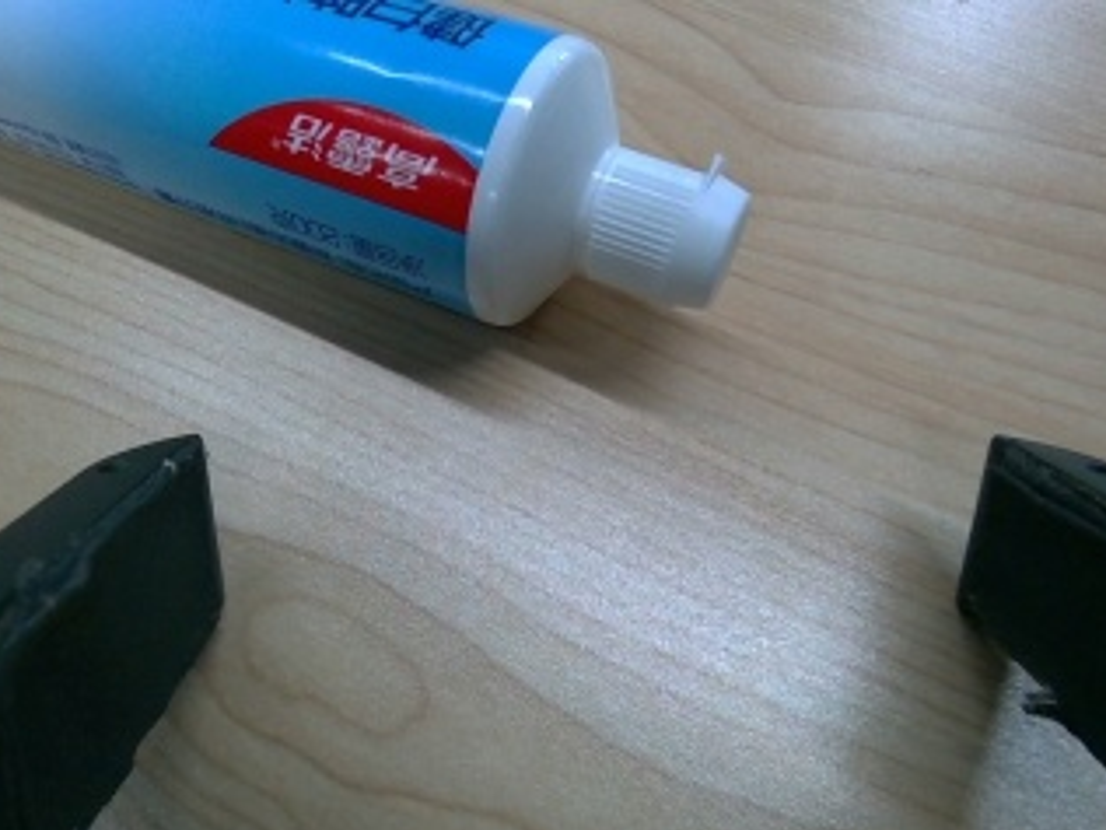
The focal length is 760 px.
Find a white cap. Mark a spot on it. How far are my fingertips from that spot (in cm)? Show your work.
Where the fingertips would meet: pixel (580, 463), depth ≈ 11.2 cm
White cap: pixel (666, 211), depth ≈ 9.1 cm
Forward = object depth - fingertip depth = 9.1 - 11.2 = -2.1 cm
Right of the fingertips ≈ 0.9 cm
Down from the fingertips ≈ -3.1 cm
Total distance = √(forward² + right² + down²) = √((-2.1)² + 0.9² + (-3.1)²) = 3.9 cm
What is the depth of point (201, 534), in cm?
7.9
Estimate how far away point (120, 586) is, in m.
0.07
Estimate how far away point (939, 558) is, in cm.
10.0
